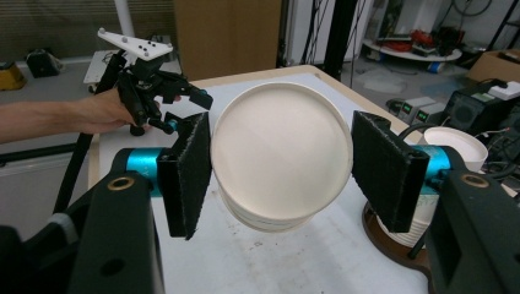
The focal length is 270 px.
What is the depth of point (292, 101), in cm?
11.0
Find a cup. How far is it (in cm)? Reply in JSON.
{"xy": [281, 152], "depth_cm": 10.4}
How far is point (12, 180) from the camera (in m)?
1.27
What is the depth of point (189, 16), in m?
1.86
